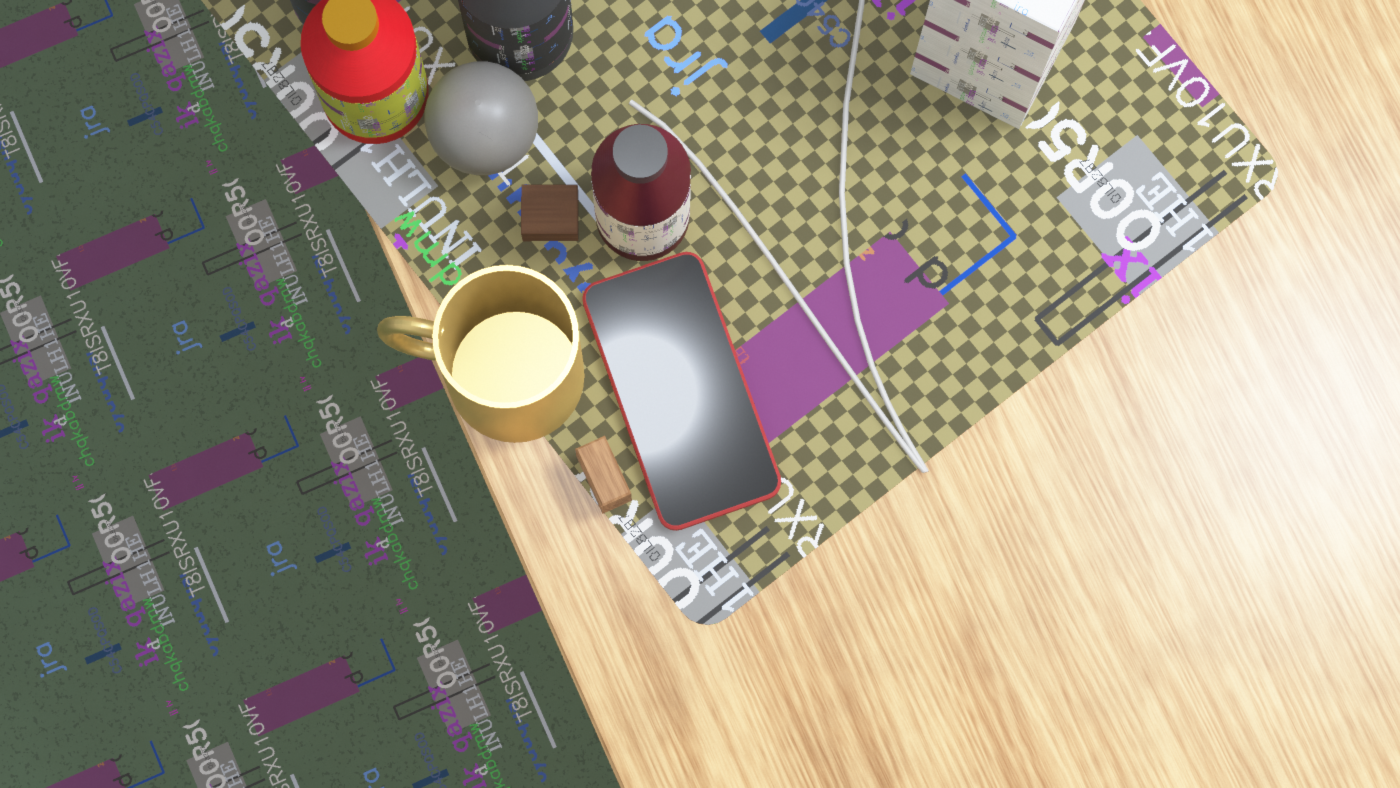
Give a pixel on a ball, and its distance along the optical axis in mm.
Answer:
[481, 118], 1727 mm

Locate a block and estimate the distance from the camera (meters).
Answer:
(603, 474), 1.726 meters

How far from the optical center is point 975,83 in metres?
1.757

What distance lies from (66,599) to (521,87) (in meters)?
0.843

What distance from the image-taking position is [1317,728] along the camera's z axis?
1.734 m

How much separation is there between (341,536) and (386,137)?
693 mm

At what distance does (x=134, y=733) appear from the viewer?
2.382 meters

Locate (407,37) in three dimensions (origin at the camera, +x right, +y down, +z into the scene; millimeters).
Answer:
(-165, -201, 1694)

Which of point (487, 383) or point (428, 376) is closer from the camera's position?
point (487, 383)

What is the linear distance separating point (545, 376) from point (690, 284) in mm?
101

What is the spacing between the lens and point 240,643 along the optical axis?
239.6 cm

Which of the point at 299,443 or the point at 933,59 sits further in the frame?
the point at 299,443

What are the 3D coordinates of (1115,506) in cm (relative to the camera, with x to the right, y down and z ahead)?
(24.3, 6.6, 175.7)

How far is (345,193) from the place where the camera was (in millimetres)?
2466

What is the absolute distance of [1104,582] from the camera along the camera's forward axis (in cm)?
174.8

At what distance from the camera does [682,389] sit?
69.19 inches

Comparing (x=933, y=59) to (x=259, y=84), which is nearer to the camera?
(x=933, y=59)

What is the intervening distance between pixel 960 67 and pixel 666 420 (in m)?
0.267

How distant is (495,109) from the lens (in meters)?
1.729
